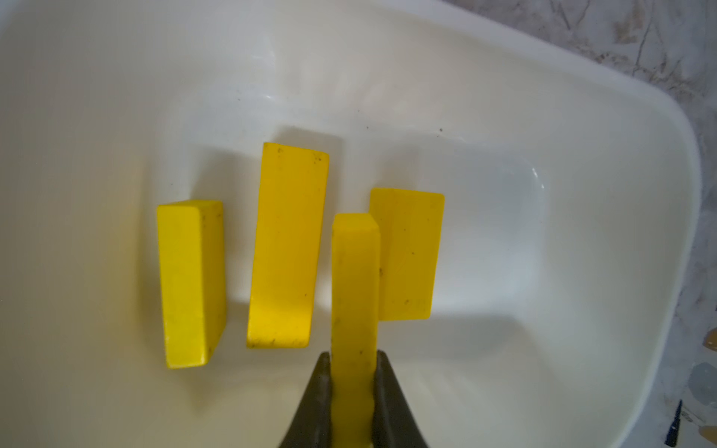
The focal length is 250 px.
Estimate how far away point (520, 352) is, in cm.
16.5
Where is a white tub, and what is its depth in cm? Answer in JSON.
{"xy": [526, 260], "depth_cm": 16.8}
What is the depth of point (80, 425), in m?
0.077
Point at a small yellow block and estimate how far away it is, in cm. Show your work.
Position in the image: (407, 212)
Endpoints: (394, 320), (408, 190)
Apparent size = √((408 − 394)² + (320 − 190)²) = 131 px
True size ≈ 5.6 cm
Depth = focal length × true size ÷ apparent size = 250 × 5.6 ÷ 131 = 10.7 cm
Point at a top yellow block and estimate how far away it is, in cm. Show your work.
Position in the image: (295, 168)
Endpoints: (275, 347), (297, 147)
Apparent size = √((297 − 275)² + (347 − 147)²) = 201 px
True size ≈ 8.6 cm
Depth = focal length × true size ÷ apparent size = 250 × 8.6 ÷ 201 = 10.7 cm
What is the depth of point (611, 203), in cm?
13.0
